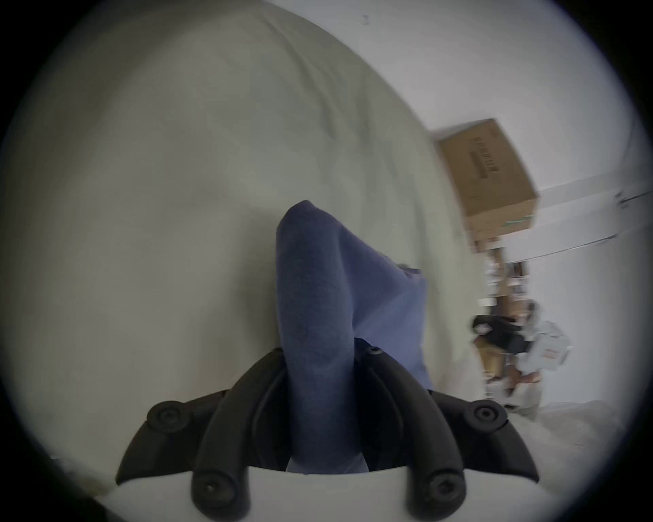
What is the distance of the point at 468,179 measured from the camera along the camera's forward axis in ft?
2.878

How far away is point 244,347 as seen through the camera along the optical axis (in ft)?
0.381

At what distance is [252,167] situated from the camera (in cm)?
14.2

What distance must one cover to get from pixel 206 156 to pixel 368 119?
32.4cm

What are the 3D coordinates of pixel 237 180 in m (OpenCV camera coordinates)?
(-0.070, -0.063, 0.132)

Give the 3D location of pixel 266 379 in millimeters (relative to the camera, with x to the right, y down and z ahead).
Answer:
(-25, 48, 67)

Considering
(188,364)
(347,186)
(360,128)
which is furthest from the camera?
(360,128)

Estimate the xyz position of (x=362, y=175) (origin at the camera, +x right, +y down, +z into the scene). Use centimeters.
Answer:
(4.8, -11.6, 24.1)

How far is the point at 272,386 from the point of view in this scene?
6.4 cm

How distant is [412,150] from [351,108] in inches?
9.92

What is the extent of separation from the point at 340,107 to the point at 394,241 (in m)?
0.238

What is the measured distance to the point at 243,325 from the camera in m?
0.119

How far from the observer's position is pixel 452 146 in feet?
3.102

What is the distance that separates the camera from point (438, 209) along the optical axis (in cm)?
46.9

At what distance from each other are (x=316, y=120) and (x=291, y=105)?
0.125ft

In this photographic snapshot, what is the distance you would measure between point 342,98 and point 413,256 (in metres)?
0.308

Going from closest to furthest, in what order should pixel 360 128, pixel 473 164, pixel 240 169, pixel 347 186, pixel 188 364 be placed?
pixel 188 364, pixel 240 169, pixel 347 186, pixel 360 128, pixel 473 164

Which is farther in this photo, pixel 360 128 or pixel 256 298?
pixel 360 128

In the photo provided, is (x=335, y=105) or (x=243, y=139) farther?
(x=335, y=105)

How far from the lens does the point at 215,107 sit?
121 mm

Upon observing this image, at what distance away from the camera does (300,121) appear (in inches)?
7.37

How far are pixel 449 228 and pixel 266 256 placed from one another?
0.569 m

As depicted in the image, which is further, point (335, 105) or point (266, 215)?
point (335, 105)
